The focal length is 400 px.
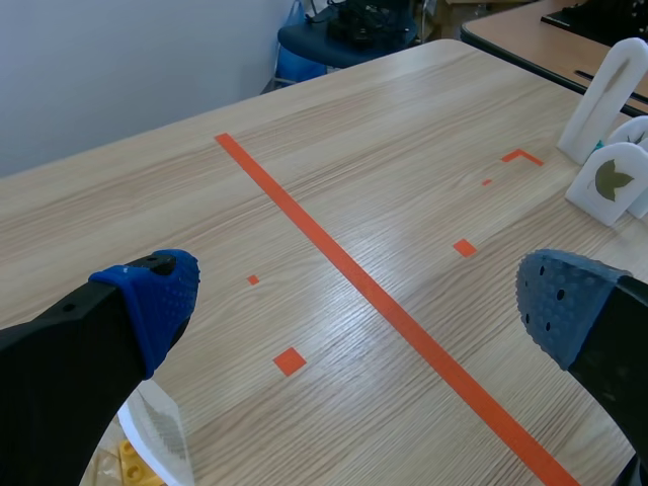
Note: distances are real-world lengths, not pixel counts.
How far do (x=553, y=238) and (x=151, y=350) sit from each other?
1.452 feet

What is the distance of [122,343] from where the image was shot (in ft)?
0.281

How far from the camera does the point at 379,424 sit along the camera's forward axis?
0.968 feet

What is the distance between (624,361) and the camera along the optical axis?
0.078 m

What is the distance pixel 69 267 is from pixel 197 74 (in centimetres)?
130.0

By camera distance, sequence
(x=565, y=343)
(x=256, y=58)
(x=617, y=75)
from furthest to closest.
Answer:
(x=256, y=58) > (x=617, y=75) > (x=565, y=343)

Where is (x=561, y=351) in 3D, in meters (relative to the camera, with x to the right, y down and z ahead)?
(0.055, 0.024, 0.093)

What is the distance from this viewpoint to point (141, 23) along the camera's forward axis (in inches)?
47.26

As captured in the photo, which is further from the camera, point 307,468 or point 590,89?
point 590,89

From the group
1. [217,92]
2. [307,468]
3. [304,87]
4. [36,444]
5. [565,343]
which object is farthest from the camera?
[217,92]

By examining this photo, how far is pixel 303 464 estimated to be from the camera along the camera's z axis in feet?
0.906

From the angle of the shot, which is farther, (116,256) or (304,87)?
(304,87)

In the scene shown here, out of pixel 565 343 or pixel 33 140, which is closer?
pixel 565 343

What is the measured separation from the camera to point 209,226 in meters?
0.421

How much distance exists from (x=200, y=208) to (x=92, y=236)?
112mm

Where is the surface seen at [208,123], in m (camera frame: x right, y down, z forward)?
(-0.166, -0.177, 0.550)

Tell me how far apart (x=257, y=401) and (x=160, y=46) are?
135.1 centimetres

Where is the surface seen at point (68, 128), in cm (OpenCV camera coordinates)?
(-74.7, -35.3, 113.6)

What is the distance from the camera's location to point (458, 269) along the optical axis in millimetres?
395

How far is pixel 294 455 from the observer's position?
0.280 metres

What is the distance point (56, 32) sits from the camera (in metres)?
1.016

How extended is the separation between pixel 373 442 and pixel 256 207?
268mm

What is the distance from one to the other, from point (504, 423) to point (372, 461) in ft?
0.348
